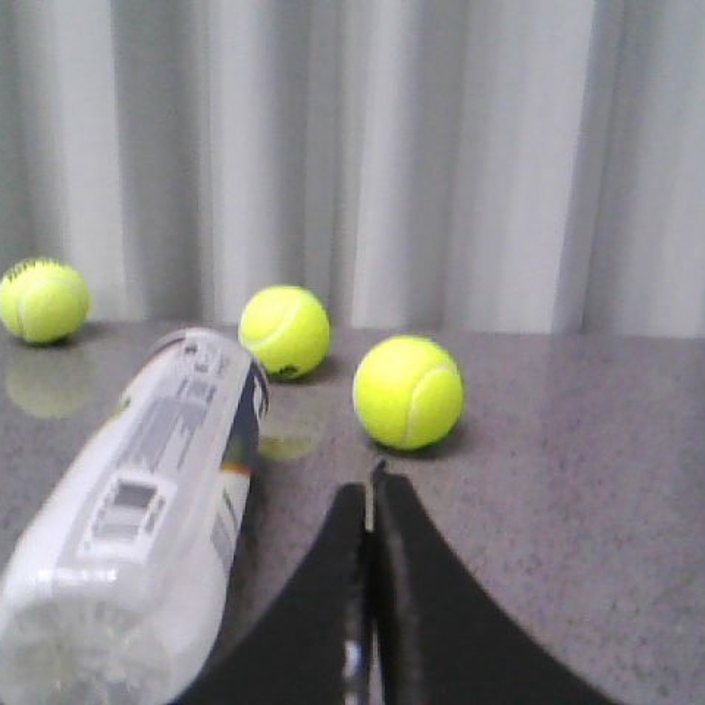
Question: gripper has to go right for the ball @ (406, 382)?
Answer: Yep.

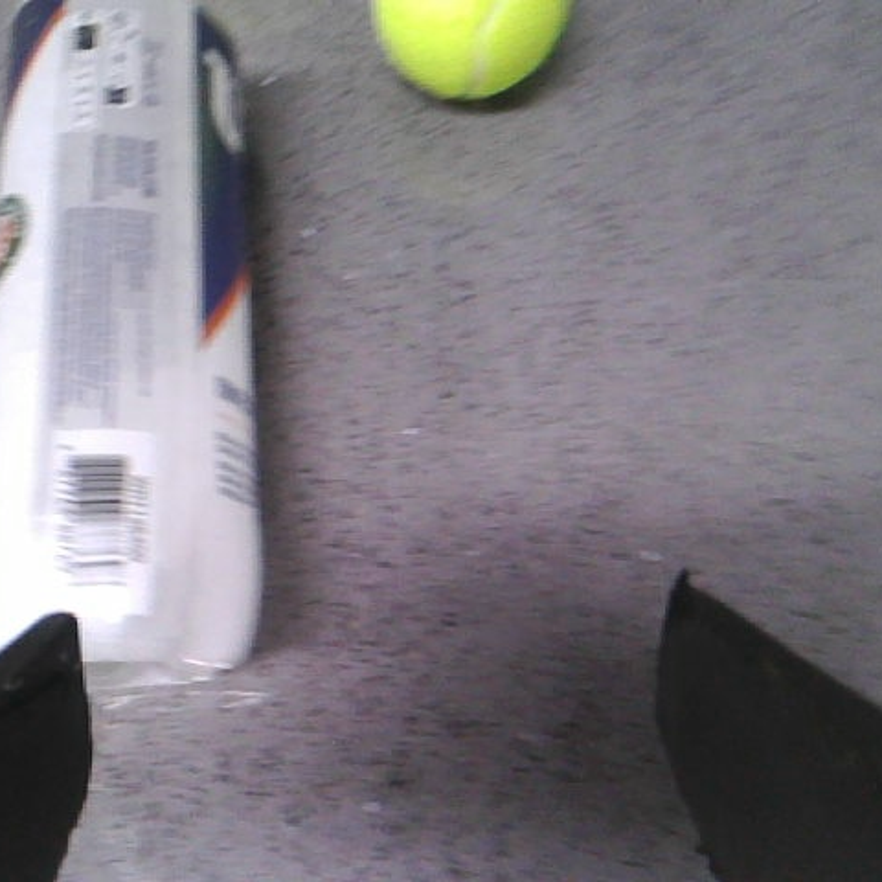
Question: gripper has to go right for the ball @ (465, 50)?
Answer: Yep.

